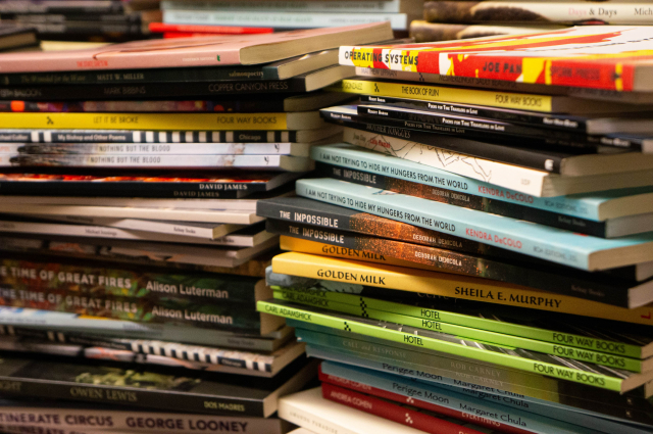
| depth of the green book spine at (471, 321) (centimetres) | 57 |
| the white book spine at (168, 160) distance to camera (centimetres) | 65 |
| more distant of the spot at (324, 42) / the blue book spine at (454, 181) | spot at (324, 42) |
| the black book spine at (467, 262) depth estimate (centimetres) | 54 |
